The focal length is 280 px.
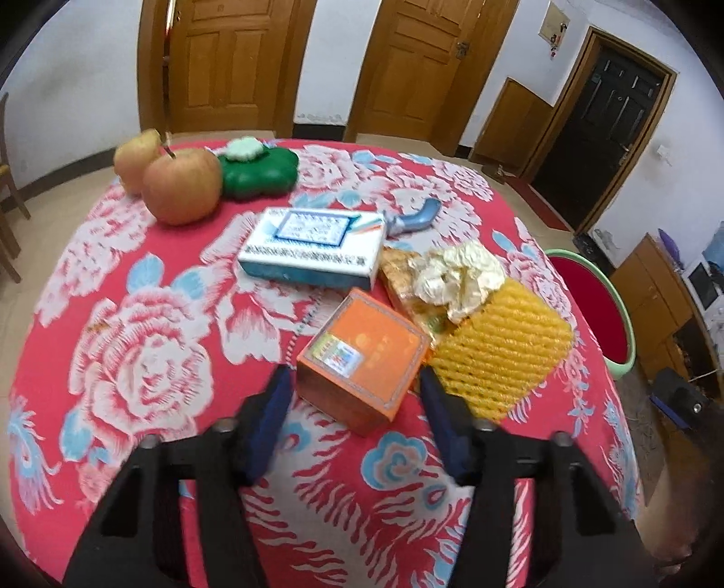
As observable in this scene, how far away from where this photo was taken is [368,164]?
1.075 ft

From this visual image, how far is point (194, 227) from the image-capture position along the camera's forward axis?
0.20m

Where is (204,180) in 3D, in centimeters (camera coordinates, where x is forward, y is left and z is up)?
(17.2, 11.5, 8.9)

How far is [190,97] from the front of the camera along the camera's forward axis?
4.019 ft

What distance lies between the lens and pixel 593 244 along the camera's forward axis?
68.20 inches

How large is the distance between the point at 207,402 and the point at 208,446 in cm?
7.3

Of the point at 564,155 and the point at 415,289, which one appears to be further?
the point at 564,155

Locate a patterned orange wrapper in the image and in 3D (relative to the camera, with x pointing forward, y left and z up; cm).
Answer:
(398, 271), at (18.8, -2.7, 1.9)

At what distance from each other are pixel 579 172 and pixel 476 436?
289.6cm

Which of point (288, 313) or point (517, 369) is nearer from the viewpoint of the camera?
point (517, 369)

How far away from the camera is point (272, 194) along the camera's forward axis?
0.24 m

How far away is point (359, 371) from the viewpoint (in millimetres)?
104

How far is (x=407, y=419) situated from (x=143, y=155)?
1.006 ft

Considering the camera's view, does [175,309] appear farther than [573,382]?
No

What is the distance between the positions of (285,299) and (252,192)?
0.391 feet

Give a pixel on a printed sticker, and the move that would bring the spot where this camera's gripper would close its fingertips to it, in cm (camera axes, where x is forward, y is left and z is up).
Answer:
(339, 357), offset (-2.4, 0.7, 1.2)

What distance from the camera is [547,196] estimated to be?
219.0 cm

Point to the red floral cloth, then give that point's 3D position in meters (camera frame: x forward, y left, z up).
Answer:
[136, 316], at (0.140, 0.146, -0.011)

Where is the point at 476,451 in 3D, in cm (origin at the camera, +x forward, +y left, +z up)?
(6.8, -3.5, -4.5)

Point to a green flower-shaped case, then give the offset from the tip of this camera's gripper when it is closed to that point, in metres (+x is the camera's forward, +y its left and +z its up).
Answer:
(258,169), offset (0.095, 0.092, 0.155)

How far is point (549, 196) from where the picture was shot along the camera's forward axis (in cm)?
217.5
